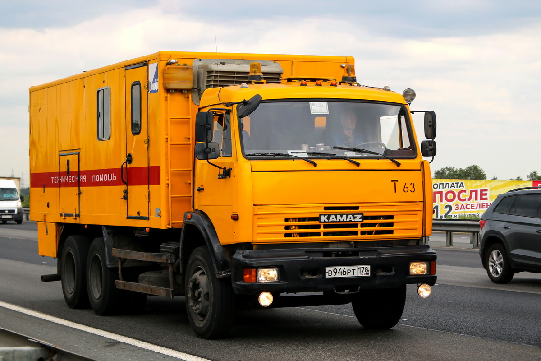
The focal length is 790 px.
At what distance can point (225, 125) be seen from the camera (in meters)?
8.16

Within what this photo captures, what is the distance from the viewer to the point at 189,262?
341 inches

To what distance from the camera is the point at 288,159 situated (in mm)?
7824

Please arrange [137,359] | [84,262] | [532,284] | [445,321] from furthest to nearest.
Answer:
[532,284], [84,262], [445,321], [137,359]

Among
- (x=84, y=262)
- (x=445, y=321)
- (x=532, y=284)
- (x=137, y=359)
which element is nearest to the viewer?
(x=137, y=359)

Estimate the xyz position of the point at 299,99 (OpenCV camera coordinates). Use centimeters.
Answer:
(30, -84, 820)

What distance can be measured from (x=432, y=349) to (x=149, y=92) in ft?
14.5

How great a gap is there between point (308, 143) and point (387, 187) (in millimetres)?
921

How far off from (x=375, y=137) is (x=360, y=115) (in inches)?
10.9

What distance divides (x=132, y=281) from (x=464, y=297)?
16.4 ft

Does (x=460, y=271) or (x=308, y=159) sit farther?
(x=460, y=271)

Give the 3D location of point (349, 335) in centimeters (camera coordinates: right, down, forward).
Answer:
(86, 169, 864)

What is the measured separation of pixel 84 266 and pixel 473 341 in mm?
5840

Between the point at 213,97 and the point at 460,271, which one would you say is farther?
the point at 460,271

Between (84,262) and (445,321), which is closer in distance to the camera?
(445,321)

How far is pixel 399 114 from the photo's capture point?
8.52 meters

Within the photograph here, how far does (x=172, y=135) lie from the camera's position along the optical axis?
923 centimetres

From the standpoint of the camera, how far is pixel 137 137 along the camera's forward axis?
9.85 metres

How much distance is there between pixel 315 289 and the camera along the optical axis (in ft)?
25.1

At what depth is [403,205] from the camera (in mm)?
8117

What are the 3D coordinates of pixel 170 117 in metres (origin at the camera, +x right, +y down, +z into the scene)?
(-1.17, -0.74, 9.23)

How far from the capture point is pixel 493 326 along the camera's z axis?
30.5ft

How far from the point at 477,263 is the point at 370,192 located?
11.3 meters
